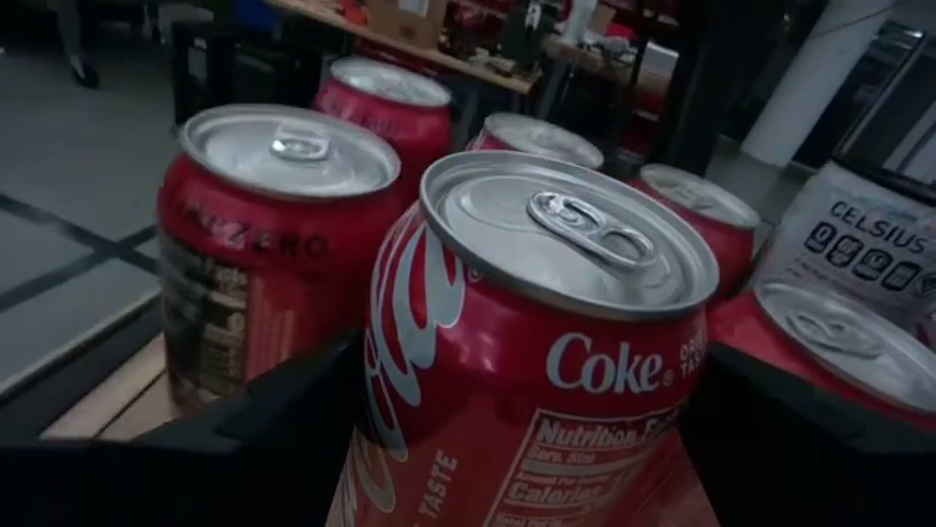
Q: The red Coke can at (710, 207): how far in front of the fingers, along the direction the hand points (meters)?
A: The red Coke can at (710, 207) is 0.101 meters ahead.
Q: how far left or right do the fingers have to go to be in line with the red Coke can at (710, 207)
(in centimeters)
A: Roughly 9.1 centimeters right.
